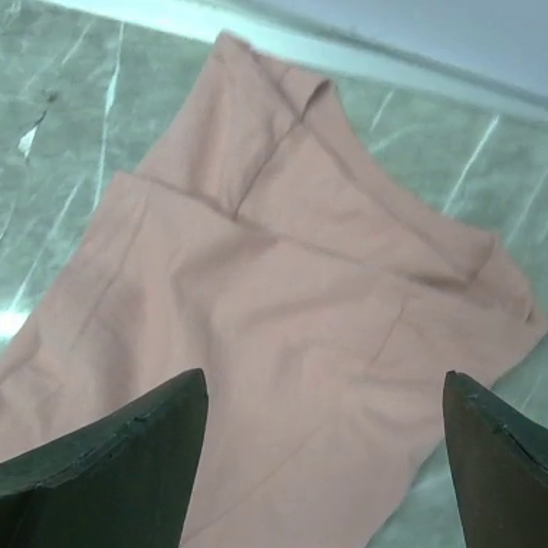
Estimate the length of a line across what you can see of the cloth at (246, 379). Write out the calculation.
Physical span ≈ 23.6 cm
Opposite edges: (76, 251), (402, 497)
Apparent span = sqrt((402 - 76)^2 + (497 - 251)^2) = 408 px
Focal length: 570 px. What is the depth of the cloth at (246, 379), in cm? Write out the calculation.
Depth = focal length * physical span / apparent span = 570 * 23.6 / 408 = 33.0 cm
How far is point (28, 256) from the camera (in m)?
0.325
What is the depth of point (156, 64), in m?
0.346
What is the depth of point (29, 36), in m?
0.343
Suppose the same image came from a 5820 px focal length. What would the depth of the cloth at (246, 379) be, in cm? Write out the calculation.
Depth = focal length * physical span / apparent span = 5820 * 23.6 / 408 = 336.6 cm
